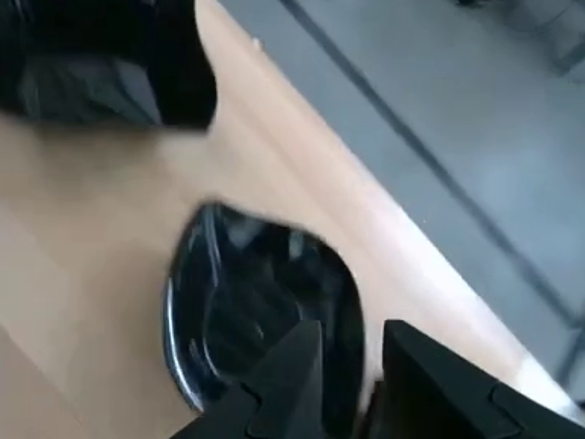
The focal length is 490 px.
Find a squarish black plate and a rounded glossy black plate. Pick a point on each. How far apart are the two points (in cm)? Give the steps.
Squarish black plate: pixel (96, 55), depth ≈ 20.1 cm
Rounded glossy black plate: pixel (258, 317), depth ≈ 19.4 cm
Difference across the image ≈ 12.6 cm
Depth difference = 20.1 - 19.4 = 0.7 cm
Total distance = sqrt(difference across the image^2 + depth difference^2) = sqrt(12.6^2 + 0.7^2) = 12.6 cm
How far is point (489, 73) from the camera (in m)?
2.230
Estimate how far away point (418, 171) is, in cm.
179.6
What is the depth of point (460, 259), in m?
1.730
